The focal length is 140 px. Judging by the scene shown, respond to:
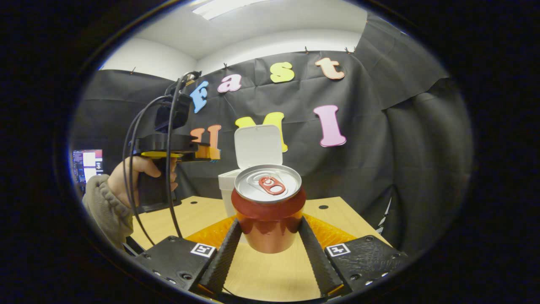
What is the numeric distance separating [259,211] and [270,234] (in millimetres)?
31

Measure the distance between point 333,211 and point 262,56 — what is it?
4.846ft

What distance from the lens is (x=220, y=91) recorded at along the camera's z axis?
97.4cm

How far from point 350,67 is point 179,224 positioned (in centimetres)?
157.3

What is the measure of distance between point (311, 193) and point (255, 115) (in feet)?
2.290

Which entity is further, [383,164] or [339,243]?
[383,164]

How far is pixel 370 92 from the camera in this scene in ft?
2.114

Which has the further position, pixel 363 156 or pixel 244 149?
pixel 363 156

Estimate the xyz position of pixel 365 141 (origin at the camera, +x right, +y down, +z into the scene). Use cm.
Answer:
(58.2, -10.7, 68.8)

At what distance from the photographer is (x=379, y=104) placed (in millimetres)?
625

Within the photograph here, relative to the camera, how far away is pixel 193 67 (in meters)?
1.194

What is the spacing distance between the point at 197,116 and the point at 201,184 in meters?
0.657

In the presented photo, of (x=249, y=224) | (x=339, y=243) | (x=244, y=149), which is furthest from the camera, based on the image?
(x=244, y=149)

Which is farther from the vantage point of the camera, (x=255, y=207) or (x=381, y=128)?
(x=381, y=128)

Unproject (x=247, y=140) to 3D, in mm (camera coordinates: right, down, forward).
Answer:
(-95, -71, 529)

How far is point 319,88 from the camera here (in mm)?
777

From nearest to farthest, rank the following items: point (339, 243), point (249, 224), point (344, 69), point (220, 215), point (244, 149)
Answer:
point (339, 243) < point (249, 224) < point (244, 149) < point (220, 215) < point (344, 69)

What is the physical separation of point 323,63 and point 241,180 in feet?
3.750

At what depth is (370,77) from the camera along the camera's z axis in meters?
0.617

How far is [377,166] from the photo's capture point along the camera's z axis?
0.661 m

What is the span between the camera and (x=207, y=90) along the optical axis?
1006mm

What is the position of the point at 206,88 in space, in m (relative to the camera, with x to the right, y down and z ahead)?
(-0.616, -0.727, 1.009)

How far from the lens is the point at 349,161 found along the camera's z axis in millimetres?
724
